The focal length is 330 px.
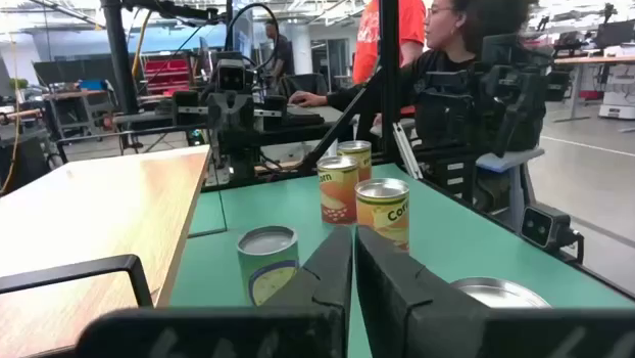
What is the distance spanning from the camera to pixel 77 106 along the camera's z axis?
4.057 metres

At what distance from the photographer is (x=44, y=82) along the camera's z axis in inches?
152.95

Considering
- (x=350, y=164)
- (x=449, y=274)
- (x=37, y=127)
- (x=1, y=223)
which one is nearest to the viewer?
(x=1, y=223)

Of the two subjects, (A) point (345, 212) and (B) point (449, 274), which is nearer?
(B) point (449, 274)

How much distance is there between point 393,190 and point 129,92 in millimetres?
1015

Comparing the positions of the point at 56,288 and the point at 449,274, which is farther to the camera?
the point at 449,274

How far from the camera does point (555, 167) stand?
2752mm

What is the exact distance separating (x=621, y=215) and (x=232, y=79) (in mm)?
2415

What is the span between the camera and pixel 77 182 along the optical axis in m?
0.365

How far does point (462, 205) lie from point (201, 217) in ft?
1.534

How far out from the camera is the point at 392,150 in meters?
0.806

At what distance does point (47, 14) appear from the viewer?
3.841 meters

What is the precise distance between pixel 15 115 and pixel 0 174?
65.2 centimetres

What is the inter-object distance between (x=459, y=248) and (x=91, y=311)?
0.417 m

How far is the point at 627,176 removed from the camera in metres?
2.448

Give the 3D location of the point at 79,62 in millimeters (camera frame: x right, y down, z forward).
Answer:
(-2864, -1393, 3990)

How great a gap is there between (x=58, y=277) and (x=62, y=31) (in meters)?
5.034

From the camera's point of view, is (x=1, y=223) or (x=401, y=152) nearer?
(x=1, y=223)

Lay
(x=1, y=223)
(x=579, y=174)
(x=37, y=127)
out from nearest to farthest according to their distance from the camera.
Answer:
(x=1, y=223), (x=579, y=174), (x=37, y=127)

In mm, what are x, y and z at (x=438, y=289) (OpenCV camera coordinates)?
(24, 22, 64)

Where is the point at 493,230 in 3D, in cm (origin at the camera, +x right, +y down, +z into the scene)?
(25.9, 7.6, 48.0)

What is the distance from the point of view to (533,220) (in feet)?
1.381

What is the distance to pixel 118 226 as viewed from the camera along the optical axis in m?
0.244
